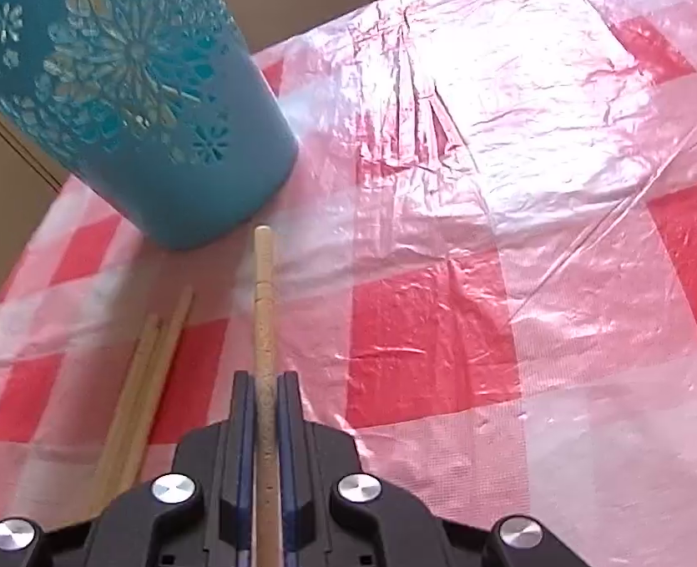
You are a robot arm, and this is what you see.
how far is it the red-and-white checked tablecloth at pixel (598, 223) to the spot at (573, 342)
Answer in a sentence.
The red-and-white checked tablecloth at pixel (598, 223) and the spot at (573, 342) sit about 4.4 cm from each other.
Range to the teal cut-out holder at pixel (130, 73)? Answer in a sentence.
The distance from the camera to the teal cut-out holder at pixel (130, 73) is 17.8 cm.
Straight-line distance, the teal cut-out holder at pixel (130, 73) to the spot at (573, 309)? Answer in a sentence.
The distance of the teal cut-out holder at pixel (130, 73) from the spot at (573, 309) is about 18.1 cm.
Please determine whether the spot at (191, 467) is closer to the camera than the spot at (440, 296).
yes
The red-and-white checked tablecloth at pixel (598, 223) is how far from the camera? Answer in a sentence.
The estimated depth of the red-and-white checked tablecloth at pixel (598, 223) from the camera is 15.6 cm.
